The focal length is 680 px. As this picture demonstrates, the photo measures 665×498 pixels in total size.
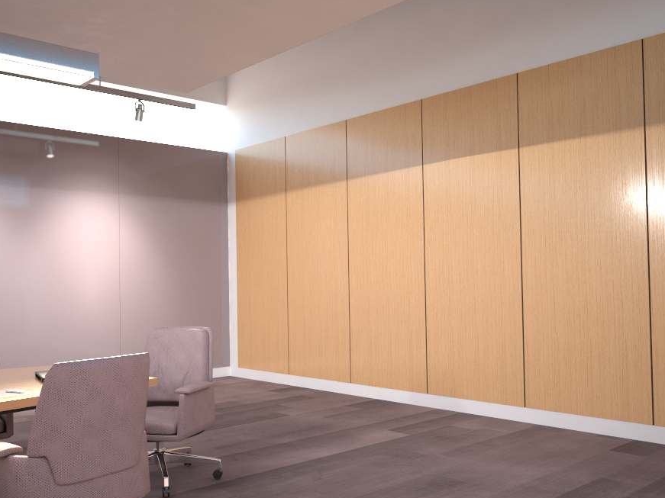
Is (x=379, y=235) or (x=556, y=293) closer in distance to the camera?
(x=556, y=293)

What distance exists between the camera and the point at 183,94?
8885 millimetres

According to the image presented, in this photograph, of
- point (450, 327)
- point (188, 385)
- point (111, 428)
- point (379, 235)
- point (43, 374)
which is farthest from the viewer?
point (379, 235)

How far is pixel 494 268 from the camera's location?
6.06m

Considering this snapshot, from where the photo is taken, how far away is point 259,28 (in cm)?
498

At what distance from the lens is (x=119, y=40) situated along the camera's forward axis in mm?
5182

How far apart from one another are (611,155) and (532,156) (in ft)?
2.28

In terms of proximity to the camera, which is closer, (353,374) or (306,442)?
(306,442)

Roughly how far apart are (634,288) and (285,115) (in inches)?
187

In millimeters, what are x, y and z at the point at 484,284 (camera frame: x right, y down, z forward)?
(1381, 319, 6131)

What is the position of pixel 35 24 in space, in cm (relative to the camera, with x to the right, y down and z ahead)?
(-210, -159, 485)

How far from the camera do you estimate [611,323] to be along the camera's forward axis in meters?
5.25

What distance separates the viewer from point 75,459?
2.60 meters

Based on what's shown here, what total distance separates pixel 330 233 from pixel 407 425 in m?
2.63

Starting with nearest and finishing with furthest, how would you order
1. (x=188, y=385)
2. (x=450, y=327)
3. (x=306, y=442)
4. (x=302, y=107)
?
1. (x=188, y=385)
2. (x=306, y=442)
3. (x=450, y=327)
4. (x=302, y=107)

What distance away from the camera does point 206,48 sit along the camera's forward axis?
5.37 metres

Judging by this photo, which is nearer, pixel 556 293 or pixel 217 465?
pixel 217 465

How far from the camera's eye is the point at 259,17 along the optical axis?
15.7ft

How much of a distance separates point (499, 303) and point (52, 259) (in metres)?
4.93

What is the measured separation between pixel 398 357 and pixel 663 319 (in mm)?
2678

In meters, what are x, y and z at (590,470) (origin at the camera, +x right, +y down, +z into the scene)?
(1.65, 1.42, 4.29)

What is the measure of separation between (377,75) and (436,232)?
1867 millimetres

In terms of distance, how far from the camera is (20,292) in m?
7.39
